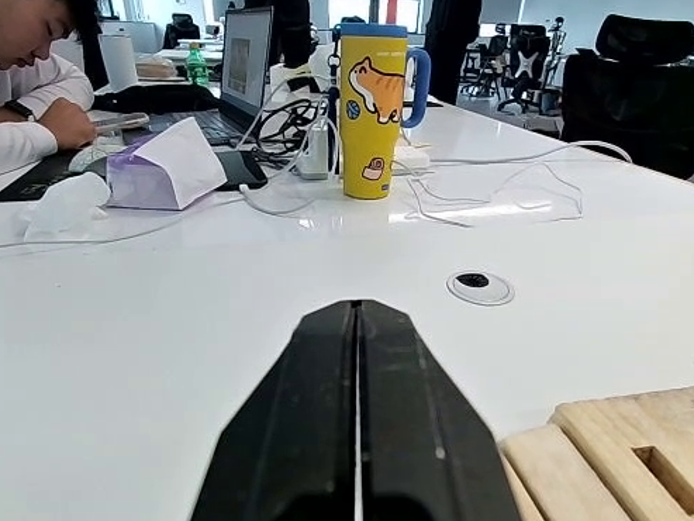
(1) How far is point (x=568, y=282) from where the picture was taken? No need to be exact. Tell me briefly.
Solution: Roughly 40 cm.
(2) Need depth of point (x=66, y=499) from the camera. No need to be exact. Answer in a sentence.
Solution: Its depth is about 20 cm.
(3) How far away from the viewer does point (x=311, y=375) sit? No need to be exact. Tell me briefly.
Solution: About 7 cm from the camera.
